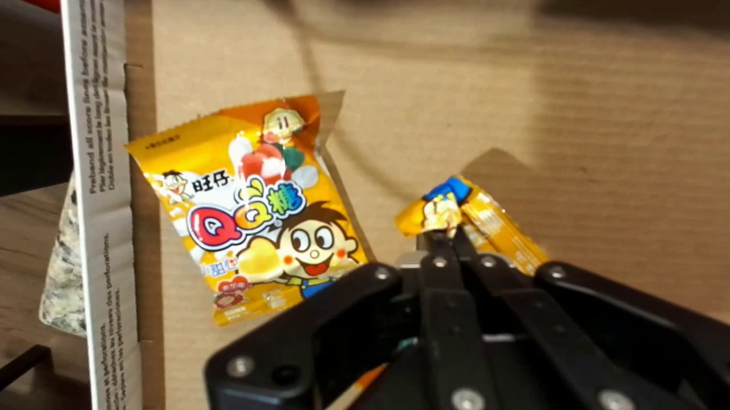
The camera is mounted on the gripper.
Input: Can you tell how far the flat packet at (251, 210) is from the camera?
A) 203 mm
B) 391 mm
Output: A)
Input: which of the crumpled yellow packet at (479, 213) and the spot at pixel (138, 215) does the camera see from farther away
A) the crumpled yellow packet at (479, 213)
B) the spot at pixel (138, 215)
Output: B)
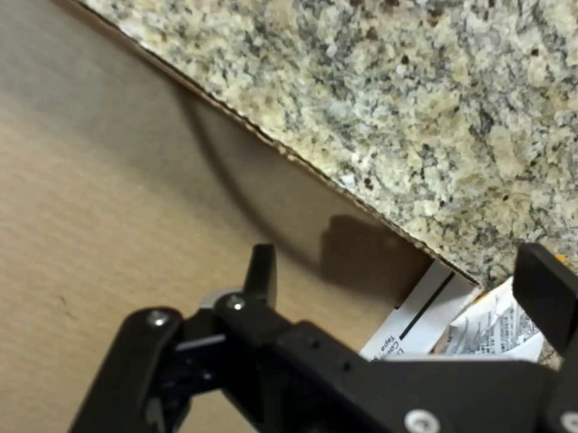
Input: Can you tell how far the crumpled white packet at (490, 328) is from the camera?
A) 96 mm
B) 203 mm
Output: B)
